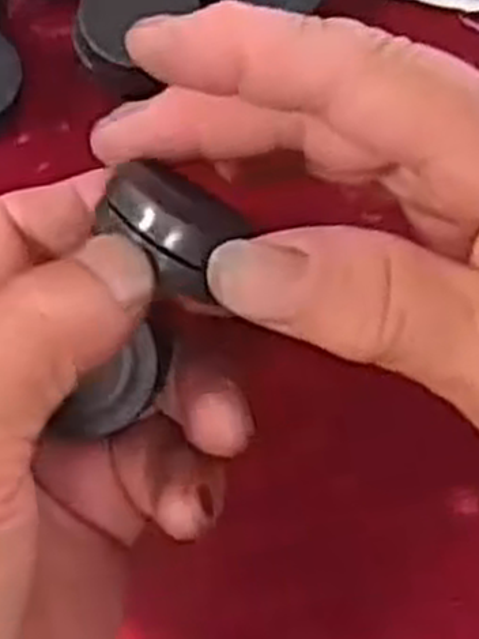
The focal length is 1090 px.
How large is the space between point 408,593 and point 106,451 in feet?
0.29

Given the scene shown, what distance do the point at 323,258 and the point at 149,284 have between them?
0.105 ft

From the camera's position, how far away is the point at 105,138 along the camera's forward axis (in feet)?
0.73

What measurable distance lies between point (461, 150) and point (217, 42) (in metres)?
0.05

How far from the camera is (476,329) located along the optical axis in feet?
0.65

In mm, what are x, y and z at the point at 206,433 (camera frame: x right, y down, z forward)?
(-7, 22, 210)

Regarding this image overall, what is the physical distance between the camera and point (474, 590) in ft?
0.93

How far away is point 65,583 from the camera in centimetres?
22.3

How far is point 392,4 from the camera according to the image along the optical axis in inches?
13.11

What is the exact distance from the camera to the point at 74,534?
230 millimetres

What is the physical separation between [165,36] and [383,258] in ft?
0.19

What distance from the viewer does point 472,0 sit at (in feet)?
1.08

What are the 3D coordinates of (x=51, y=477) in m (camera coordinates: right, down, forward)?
(-0.040, 0.034, 0.233)

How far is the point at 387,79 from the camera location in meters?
0.19

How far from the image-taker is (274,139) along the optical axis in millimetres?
219

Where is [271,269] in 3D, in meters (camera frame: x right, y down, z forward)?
(0.006, -0.009, 0.200)
